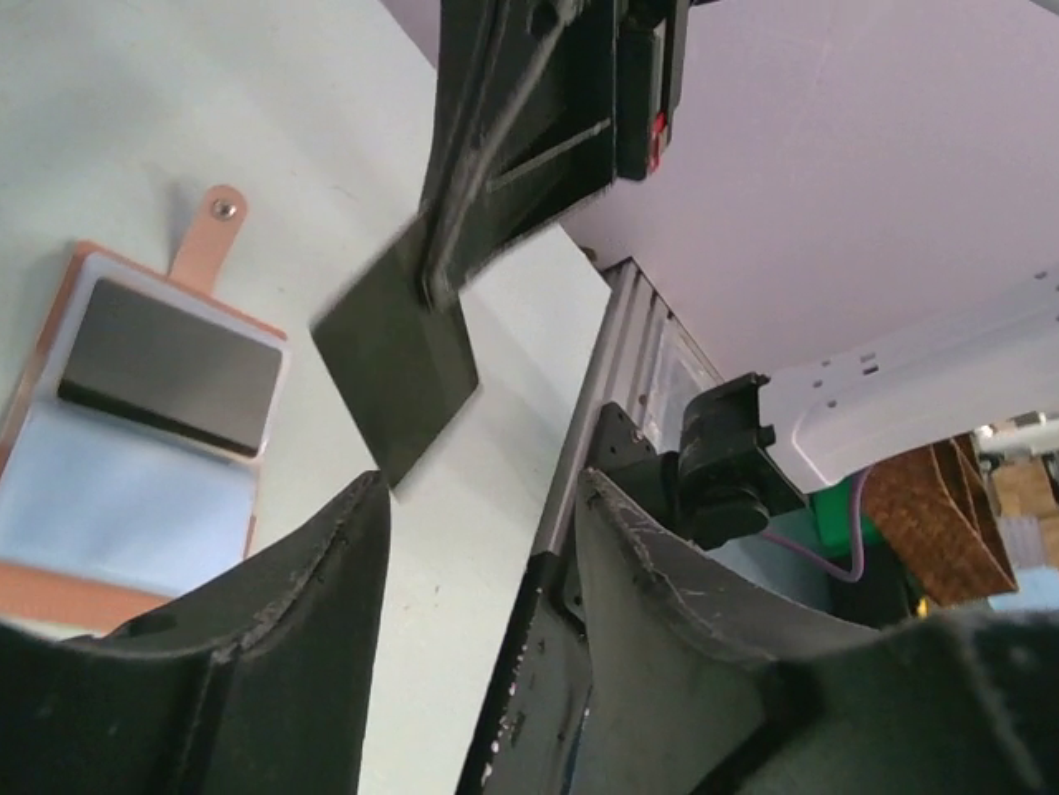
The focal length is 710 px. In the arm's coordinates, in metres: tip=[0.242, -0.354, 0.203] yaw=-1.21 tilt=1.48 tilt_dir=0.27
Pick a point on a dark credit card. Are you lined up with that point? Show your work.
Dark credit card: at (394, 346)
Where the gripper would land if it went straight down: (118, 645)
Gap right in the image ~ 0.003 m
Gap up in the image ~ 0.058 m
Image right, in the arm's axes = (cos(yaw), sin(yaw)) = (cos(-1.21), sin(-1.21)) = (0.353, -0.936)
Image up, in the arm's axes = (-sin(yaw), cos(yaw)) = (0.936, 0.353)
Move = gap right * image right + gap up * image up = 0.003 * (0.353, -0.936) + 0.058 * (0.936, 0.353) = (0.055, 0.018) m
Target = tip + move = (0.242, -0.354) + (0.055, 0.018) = (0.297, -0.336) m
Distance to move = sqrt(0.055**2 + 0.018**2) = 0.058 m
Lined up (within 0.02 m)? 0.058 >= 0.02, so no
